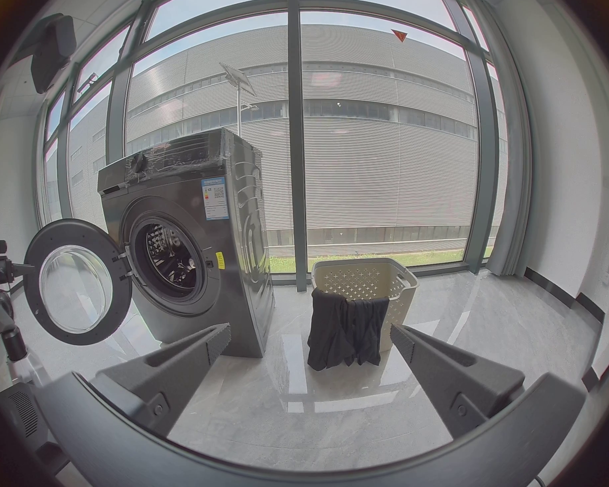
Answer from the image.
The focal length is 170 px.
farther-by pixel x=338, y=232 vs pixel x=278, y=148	19.1 centimetres
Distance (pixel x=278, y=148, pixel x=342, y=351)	105.5 centimetres
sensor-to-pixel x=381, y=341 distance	59.9 centimetres
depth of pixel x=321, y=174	99.7 centimetres
